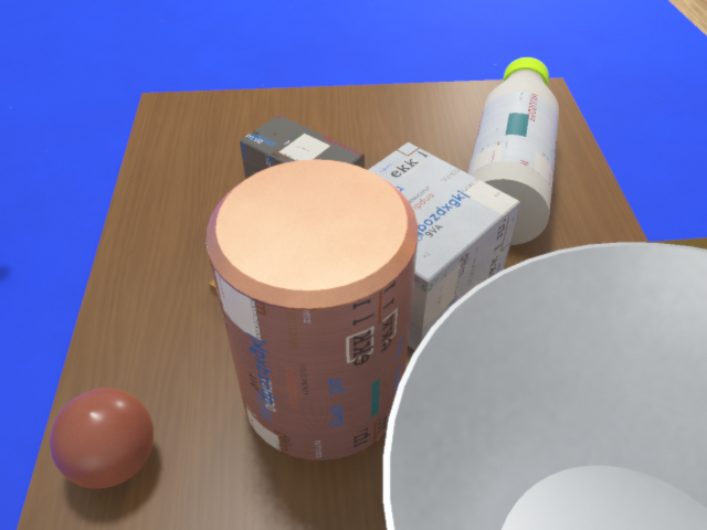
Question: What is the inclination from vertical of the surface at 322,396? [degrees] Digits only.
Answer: 0

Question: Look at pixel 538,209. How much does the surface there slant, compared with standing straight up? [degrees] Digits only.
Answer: 0

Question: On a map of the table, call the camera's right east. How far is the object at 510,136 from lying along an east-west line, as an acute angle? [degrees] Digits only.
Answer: 75

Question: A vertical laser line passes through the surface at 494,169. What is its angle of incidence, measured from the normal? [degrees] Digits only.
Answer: 24

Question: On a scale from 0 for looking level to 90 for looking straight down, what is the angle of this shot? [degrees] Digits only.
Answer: 47

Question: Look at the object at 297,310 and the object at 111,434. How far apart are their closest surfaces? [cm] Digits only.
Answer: 3.8

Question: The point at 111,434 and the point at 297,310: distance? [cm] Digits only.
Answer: 10.3

